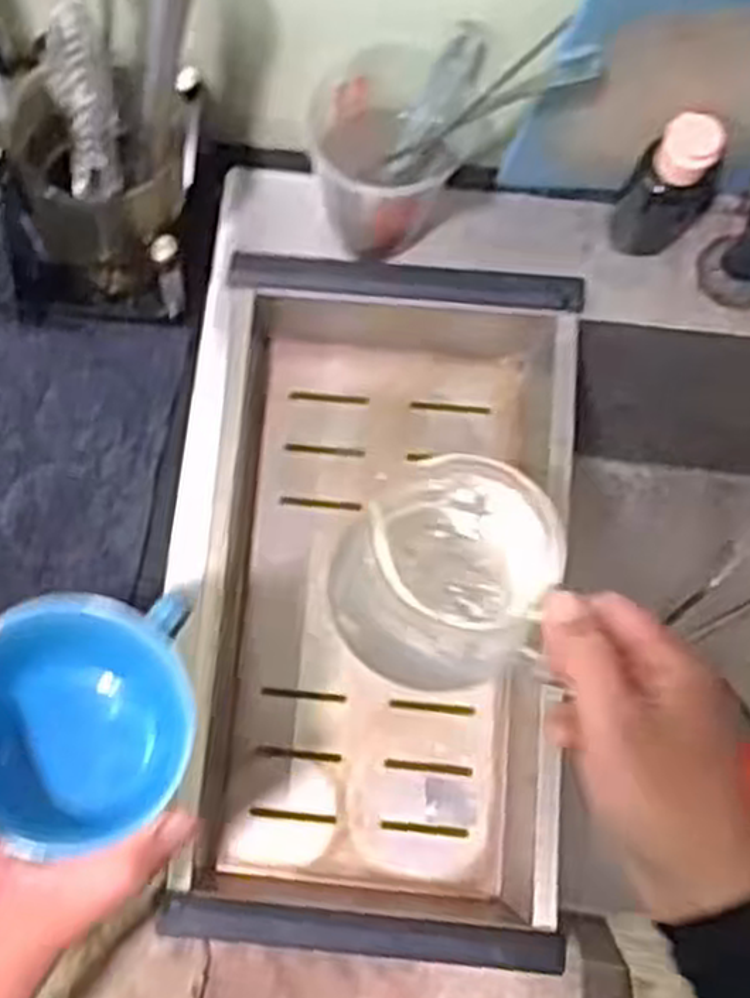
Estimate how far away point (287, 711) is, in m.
0.584
